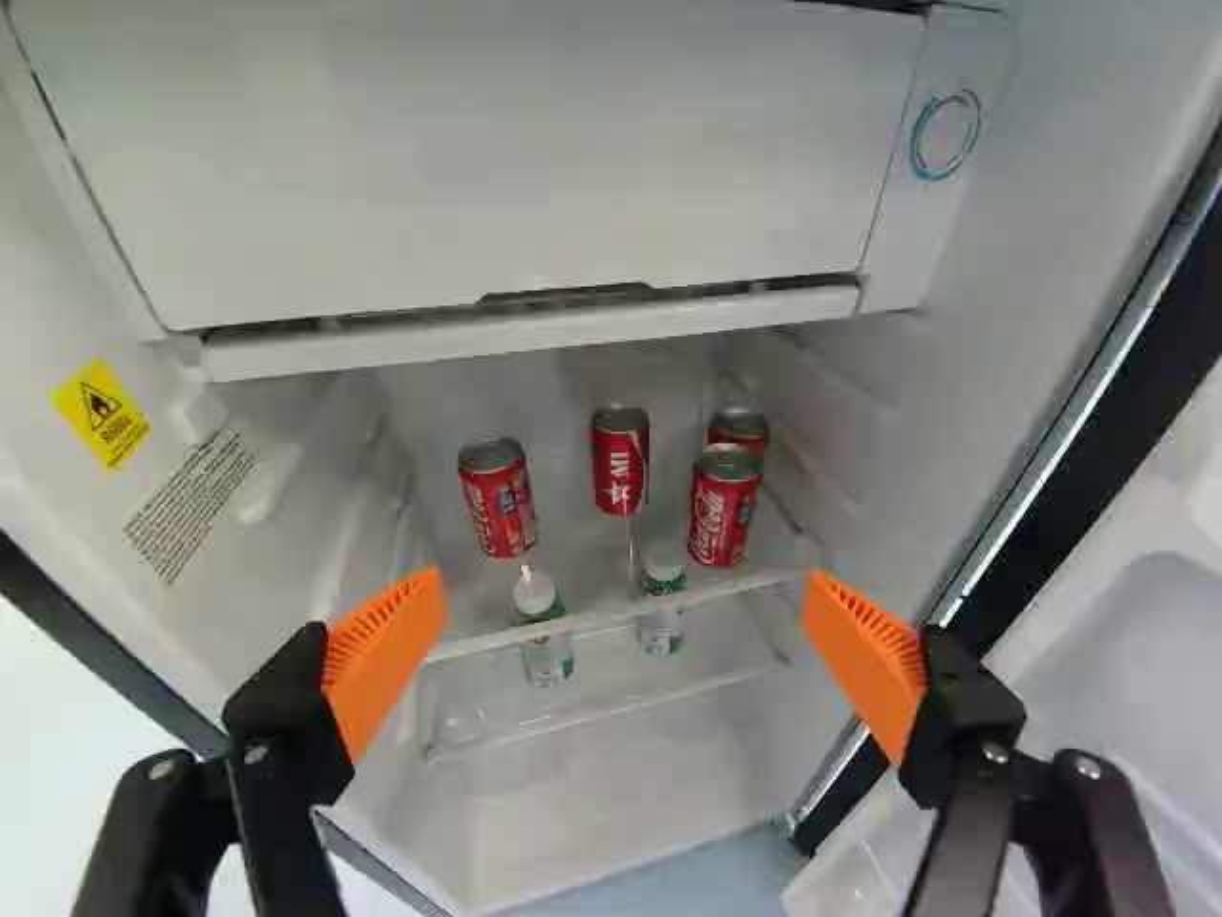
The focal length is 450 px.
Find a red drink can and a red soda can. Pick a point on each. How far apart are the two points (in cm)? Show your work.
Red drink can: at (736, 425), depth ≈ 42.5 cm
Red soda can: at (617, 428), depth ≈ 42.0 cm
Offset in the image plane ≈ 11.1 cm
Depth offset = 42.5 - 42.0 = 0.5 cm
Total distance = √(offset in the image plane² + depth offset²) = √(11.1² + 0.5²) = 11.1 cm
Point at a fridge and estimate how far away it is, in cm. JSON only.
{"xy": [329, 243], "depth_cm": 17.7}
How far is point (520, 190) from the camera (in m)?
0.185
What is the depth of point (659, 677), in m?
0.533
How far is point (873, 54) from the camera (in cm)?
18.9
